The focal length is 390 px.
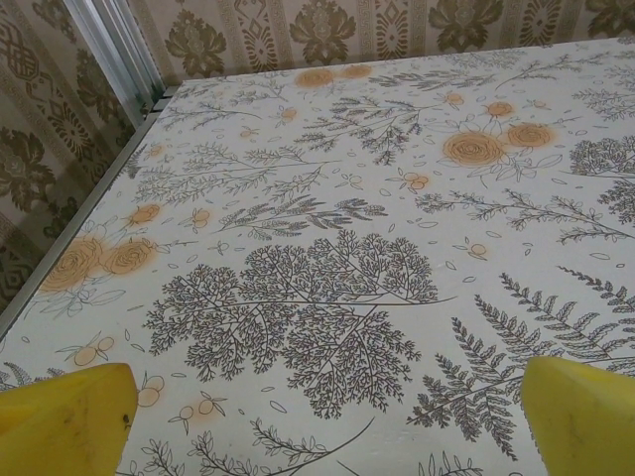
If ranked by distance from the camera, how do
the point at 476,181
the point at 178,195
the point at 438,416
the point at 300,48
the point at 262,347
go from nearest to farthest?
1. the point at 438,416
2. the point at 262,347
3. the point at 476,181
4. the point at 178,195
5. the point at 300,48

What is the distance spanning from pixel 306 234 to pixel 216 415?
11.1cm

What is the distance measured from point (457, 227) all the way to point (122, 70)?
400mm

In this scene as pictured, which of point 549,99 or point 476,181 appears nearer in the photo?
point 476,181

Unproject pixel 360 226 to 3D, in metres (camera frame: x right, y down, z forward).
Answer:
(0.024, -0.007, 0.235)

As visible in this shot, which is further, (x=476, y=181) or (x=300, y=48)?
(x=300, y=48)

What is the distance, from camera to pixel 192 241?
24.7cm

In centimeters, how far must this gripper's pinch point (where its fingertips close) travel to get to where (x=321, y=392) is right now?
8.4

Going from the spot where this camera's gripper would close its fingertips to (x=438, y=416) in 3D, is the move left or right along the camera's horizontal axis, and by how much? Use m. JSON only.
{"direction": "right", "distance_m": 0.046}

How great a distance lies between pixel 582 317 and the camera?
6.92 inches

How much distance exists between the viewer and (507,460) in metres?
0.143

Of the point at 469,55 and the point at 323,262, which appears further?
the point at 469,55

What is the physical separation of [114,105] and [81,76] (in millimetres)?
48

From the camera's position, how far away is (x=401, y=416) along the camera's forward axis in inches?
6.25

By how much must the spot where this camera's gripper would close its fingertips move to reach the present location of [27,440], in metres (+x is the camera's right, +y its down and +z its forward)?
(-0.050, -0.001, -0.031)

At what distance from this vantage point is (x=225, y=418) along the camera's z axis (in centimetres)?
16.9

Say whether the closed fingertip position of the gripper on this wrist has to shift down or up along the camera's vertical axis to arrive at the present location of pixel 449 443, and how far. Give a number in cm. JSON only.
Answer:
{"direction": "down", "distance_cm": 4.6}

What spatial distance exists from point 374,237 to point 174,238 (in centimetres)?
13.0

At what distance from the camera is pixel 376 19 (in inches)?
15.20

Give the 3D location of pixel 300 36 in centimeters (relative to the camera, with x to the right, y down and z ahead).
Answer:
(-2.2, -21.4, 40.6)

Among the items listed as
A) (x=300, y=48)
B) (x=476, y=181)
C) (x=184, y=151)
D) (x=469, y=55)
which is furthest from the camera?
(x=300, y=48)

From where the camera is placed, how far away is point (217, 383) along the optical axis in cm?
18.0

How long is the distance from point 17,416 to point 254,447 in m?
0.106

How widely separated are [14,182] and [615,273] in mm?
418

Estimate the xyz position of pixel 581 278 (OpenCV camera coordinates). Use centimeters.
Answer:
(12.9, 2.0, 19.0)

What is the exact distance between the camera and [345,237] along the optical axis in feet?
0.756

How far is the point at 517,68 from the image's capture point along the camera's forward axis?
1.103 ft
